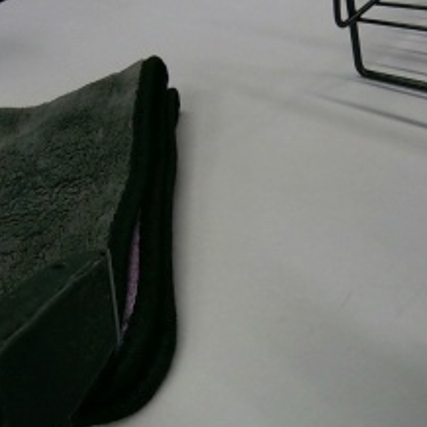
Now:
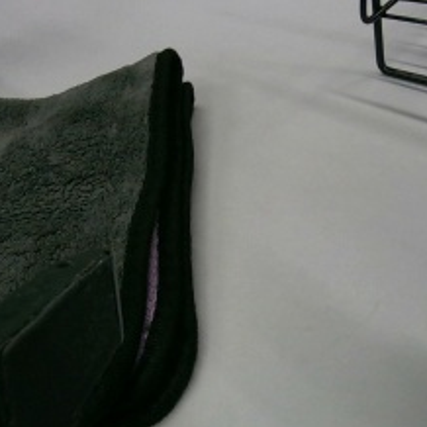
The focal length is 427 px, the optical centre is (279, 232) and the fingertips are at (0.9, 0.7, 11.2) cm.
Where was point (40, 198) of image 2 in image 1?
[28, 201]
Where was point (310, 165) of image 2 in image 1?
[290, 165]
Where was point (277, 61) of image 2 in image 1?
[260, 66]
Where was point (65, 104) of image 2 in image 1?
[55, 112]
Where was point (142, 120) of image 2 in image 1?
[126, 125]
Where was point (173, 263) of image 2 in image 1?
[154, 259]
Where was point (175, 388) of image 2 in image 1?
[153, 378]
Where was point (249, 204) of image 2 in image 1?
[230, 203]
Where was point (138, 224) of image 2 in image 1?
[119, 222]
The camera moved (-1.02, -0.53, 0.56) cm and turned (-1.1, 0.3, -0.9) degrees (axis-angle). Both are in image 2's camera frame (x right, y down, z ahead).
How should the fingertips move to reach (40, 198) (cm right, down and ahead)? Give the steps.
In image 1: (28, 201)
Lens distortion: small
Without the rotation = (28, 201) rotated by (1.1, -0.3, 0.9) degrees = (25, 189)
Parallax in x = 25 - 40 = -15 px
Pixels from centre = 25 - 279 = -254 px
Depth = (focal length × move right - pixels from centre × move ahead) / parallax = (427 × (-1.02) - (-254) × 0.56) / (-15) = (-435.54 - (-142.24)) / (-15) = -293.3 / (-15) = 19.6 cm
Right of the camera = (x - centre x) × depth / focal length = (40 - 279) × 19.6 / 427 = -11.0 cm
Down from the camera = (y - centre y) × depth / focal length = (198 - 232) × 19.6 / 427 = -1.6 cm
Offset = (right, down, depth) - fingertips = (-11.0, -1.6, 19.6) - (0.9, 0.7, 11.2) = (-11.9, -2.3, 8.4) cm
Would the fingertips close on that exact spot? no
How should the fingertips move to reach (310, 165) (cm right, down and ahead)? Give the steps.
In image 1: (290, 165)
Lens distortion: small
Without the rotation = (290, 165) rotated by (1.1, -0.3, 0.9) degrees = (289, 157)
Parallax in x = 289 - 310 = -21 px
Pixels from centre = 289 - 279 = 10 px
Depth = (focal length × move right - pixels from centre × move ahead) / parallax = (427 × (-1.02) - 10 × 0.56) / (-21) = (-435.54 - 5.6) / (-21) = -441.14 / (-21) = 21.0 cm
Right of the camera = (x - centre x) × depth / focal length = (310 - 279) × 21.0 / 427 = 1.5 cm
Down from the camera = (y - centre y) × depth / focal length = (165 - 232) × 21.0 / 427 = -3.3 cm
Offset = (right, down, depth) - fingertips = (1.5, -3.3, 21.0) - (0.9, 0.7, 11.2) = (0.6, -4.0, 9.8) cm
Would the fingertips close on that exact spot? no
